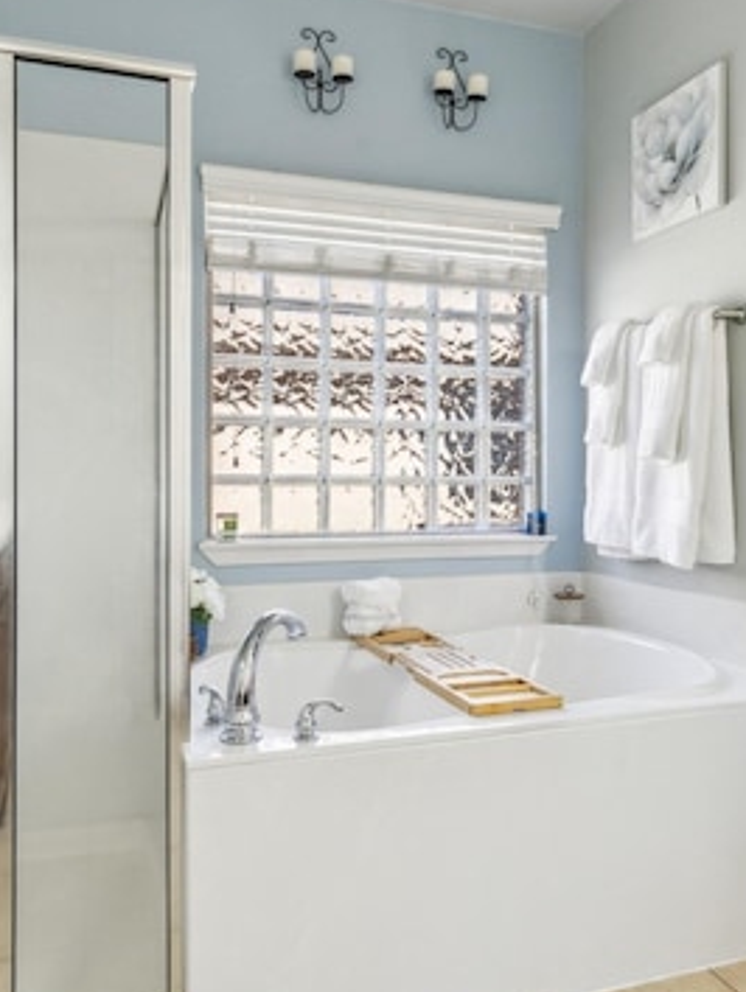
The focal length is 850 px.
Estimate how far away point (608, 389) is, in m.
2.70
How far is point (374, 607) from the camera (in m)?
2.74
